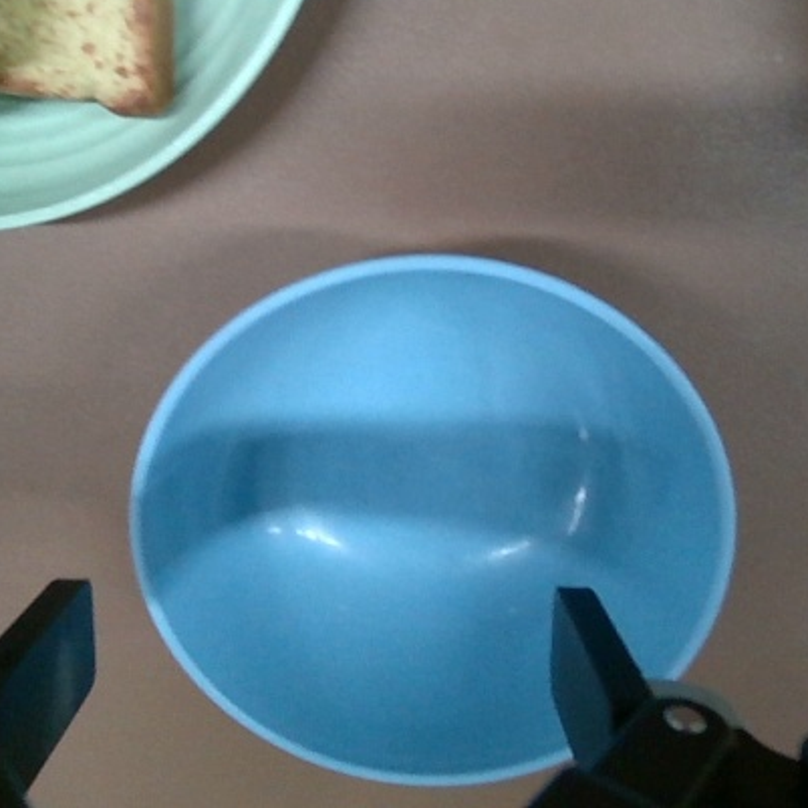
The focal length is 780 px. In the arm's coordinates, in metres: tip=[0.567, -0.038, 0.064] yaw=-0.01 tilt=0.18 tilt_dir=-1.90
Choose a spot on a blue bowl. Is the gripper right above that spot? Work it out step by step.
Blue bowl: at (418, 444)
Spot straight below the gripper: (350, 489)
Error right in the picture ≈ 0.019 m
Error up in the picture ≈ 0.014 m
Picture right, in the arm's axes = (cos(yaw), sin(yaw)) = (cos(-0.01), sin(-0.01)) = (1.000, -0.010)
Picture up, in the arm's axes = (-sin(yaw), cos(yaw)) = (0.010, 1.000)
Move = error right * picture right + error up * picture up = 0.019 * (1.000, -0.010) + 0.014 * (0.010, 1.000) = (0.019, 0.014) m
Goal = tip + move = (0.567, -0.038) + (0.019, 0.014) = (0.586, -0.024) m
Distance to move = sqrt(0.019^2 + 0.014^2) = 0.024 m
Lined up (within 0.02 m)? 0.024 >= 0.02, so no
